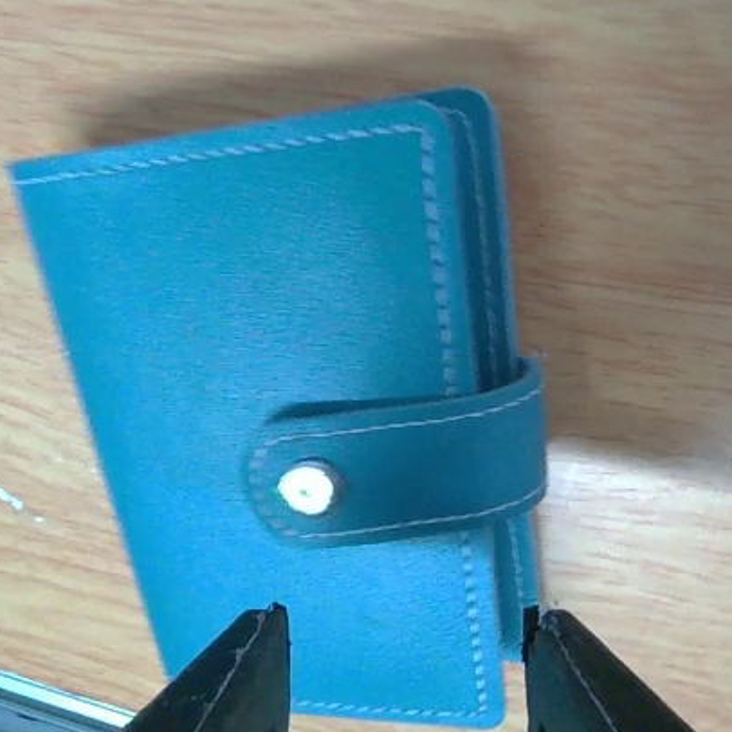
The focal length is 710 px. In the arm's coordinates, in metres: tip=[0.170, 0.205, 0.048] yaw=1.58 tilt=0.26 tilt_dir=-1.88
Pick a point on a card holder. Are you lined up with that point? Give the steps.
Card holder: at (282, 292)
Where the gripper would land: (436, 567)
Gap right in the picture ≈ -0.024 m
Gap up in the picture ≈ 0.043 m
Picture right, in the arm's axes = (cos(yaw), sin(yaw)) = (cos(1.58), sin(1.58)) = (-0.009, 1.000)
Picture up, in the arm's axes = (-sin(yaw), cos(yaw)) = (-1.000, -0.009)
Move = gap right * picture right + gap up * picture up = -0.024 * (-0.009, 1.000) + 0.043 * (-1.000, -0.009) = (-0.043, -0.024) m
Target = tip + move = (0.170, 0.205) + (-0.043, -0.024) = (0.127, 0.181) m
Distance to move = sqrt((-0.043)^2 + (-0.024)^2) = 0.049 m
Lined up (within 0.02 m)? 0.049 >= 0.02, so no
